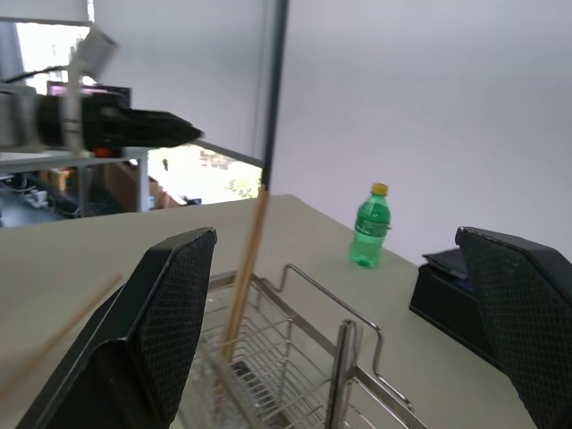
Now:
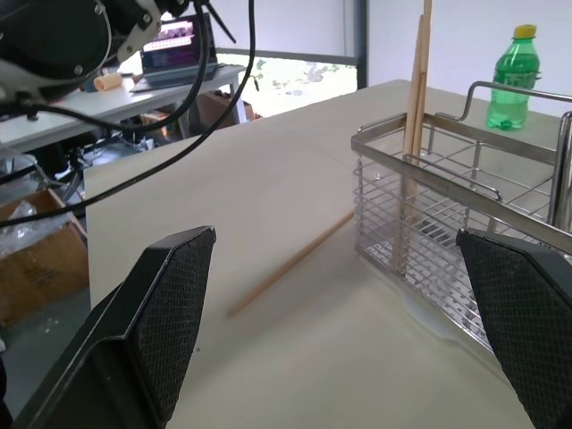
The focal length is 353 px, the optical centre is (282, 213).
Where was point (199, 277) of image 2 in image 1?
on the gripper
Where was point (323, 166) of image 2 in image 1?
hidden
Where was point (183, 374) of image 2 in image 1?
on the gripper
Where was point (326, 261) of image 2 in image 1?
hidden
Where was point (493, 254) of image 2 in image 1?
on the gripper
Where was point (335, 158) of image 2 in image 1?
hidden
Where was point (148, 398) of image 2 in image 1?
on the gripper
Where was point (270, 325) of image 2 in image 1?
out of view
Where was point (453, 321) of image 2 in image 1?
out of view
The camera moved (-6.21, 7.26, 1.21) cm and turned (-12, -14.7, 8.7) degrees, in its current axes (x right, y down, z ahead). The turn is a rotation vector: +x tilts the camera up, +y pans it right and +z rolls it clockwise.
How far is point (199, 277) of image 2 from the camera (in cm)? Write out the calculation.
In image 1: it moves with the camera, so can't triangulate
Depth by eye ≈ 8.9 cm
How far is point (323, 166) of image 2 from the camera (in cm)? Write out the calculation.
In image 1: hidden, so can't triangulate
Depth by eye ≈ 54.7 cm
